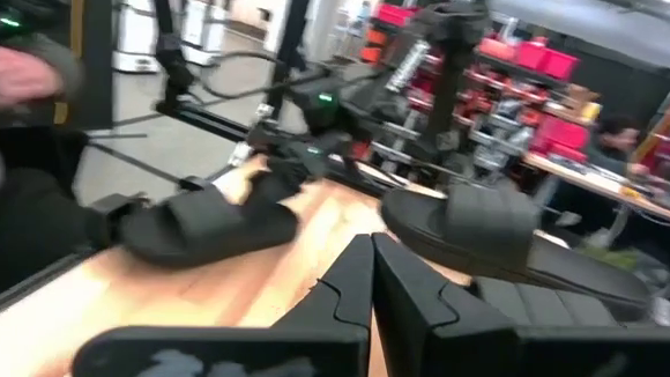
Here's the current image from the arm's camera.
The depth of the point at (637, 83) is 3.442 meters.
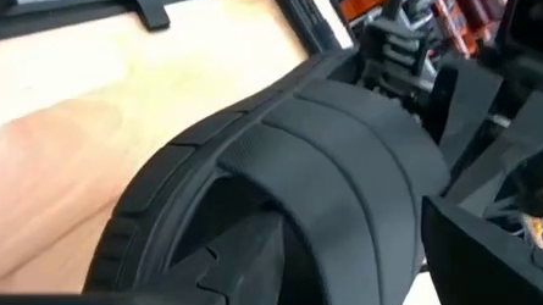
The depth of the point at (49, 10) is 0.263 meters.
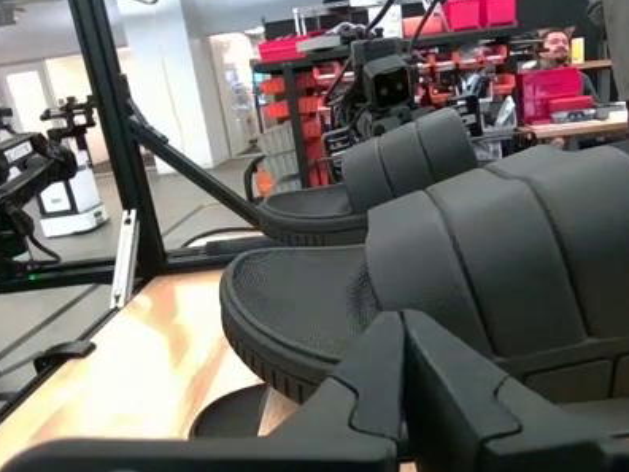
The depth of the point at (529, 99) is 2.163 meters.
